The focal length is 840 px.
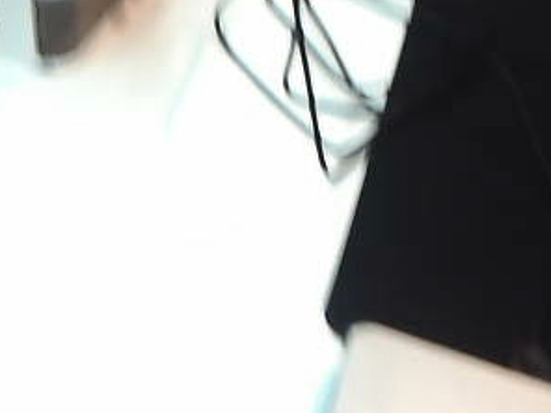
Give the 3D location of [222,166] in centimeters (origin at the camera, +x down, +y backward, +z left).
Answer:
(-1.8, -38.9, 2.4)

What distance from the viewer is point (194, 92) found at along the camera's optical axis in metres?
0.418

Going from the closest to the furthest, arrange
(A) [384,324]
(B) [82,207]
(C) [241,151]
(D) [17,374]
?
(D) [17,374] → (A) [384,324] → (B) [82,207] → (C) [241,151]

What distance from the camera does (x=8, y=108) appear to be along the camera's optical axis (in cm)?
39.3

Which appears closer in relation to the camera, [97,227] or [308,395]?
[308,395]

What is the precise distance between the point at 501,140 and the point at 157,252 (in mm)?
177

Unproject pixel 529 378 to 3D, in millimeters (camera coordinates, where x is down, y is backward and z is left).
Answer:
(62, -328, -92)

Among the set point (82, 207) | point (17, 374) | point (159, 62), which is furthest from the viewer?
point (159, 62)

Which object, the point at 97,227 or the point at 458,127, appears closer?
the point at 97,227

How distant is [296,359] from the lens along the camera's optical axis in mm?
330

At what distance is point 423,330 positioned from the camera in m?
0.335

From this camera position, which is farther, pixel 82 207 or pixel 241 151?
pixel 241 151

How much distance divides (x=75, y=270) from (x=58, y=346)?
0.035 m

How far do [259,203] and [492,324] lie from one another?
107 mm

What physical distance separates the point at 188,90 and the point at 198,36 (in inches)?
1.72

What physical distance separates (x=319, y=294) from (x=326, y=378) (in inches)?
1.45

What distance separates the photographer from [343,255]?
354 mm

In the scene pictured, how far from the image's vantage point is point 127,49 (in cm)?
43.3

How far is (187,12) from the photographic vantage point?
1.506 ft

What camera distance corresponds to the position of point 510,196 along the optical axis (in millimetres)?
391

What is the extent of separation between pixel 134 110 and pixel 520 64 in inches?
8.17

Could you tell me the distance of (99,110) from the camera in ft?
1.316

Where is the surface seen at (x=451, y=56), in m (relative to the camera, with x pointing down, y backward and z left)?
(-0.080, -0.457, -0.094)
